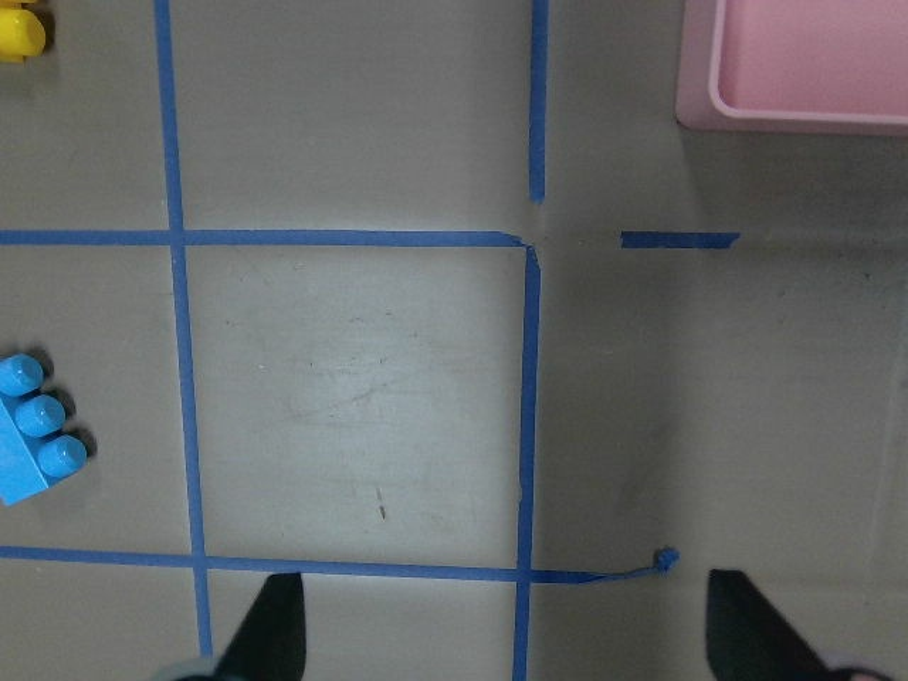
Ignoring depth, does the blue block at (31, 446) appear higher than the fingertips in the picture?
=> Yes.
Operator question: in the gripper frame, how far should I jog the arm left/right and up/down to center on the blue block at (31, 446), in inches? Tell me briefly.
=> Go 12.1 inches to the left and 1.8 inches down.
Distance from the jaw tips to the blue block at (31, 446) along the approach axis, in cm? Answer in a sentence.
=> The forward offset of the blue block at (31, 446) from the gripper's fingertips along the tool axis is 28.5 centimeters.
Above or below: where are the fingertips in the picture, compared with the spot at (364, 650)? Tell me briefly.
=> The fingertips appear above the spot at (364, 650) in the picture.
